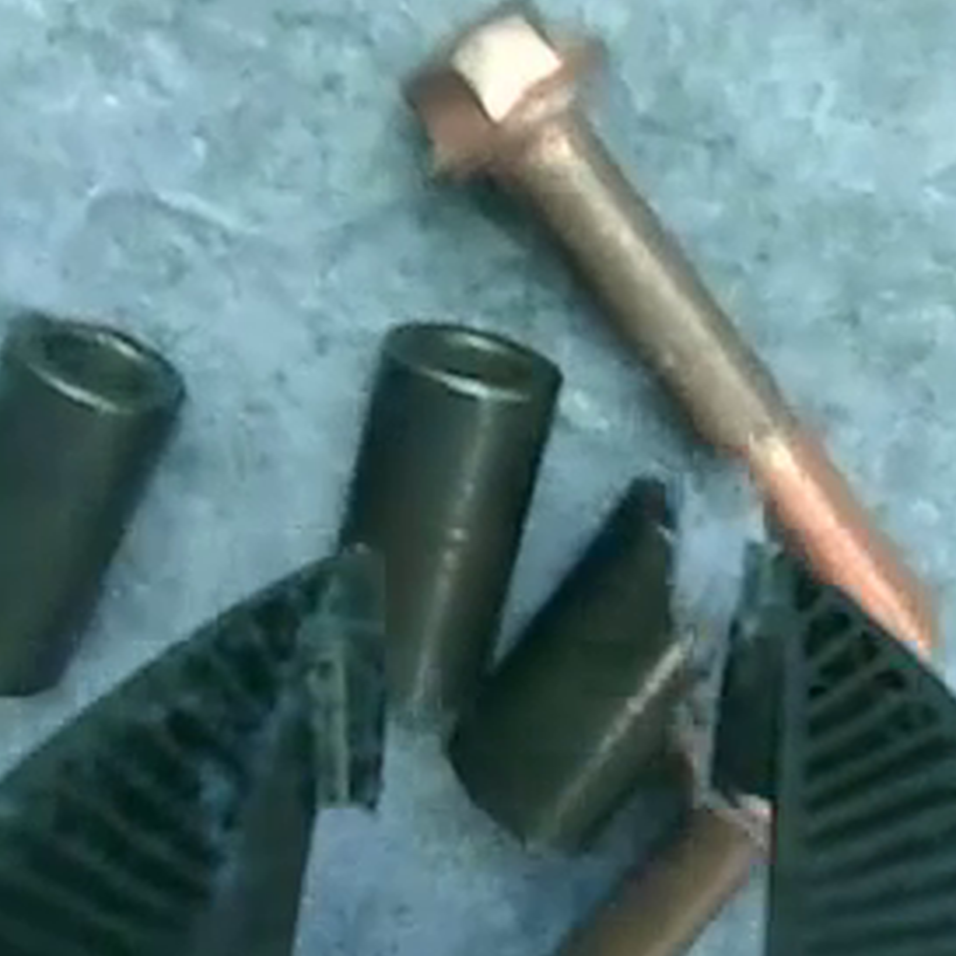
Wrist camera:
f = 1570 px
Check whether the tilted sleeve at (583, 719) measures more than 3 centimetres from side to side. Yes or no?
No

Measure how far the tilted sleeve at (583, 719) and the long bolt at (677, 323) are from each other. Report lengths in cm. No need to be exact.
They're about 4 centimetres apart.

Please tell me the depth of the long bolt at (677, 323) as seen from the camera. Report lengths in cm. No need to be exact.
Roughly 15 centimetres from the viewpoint.

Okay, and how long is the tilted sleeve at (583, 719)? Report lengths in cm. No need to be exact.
I'd guess 3 centimetres.

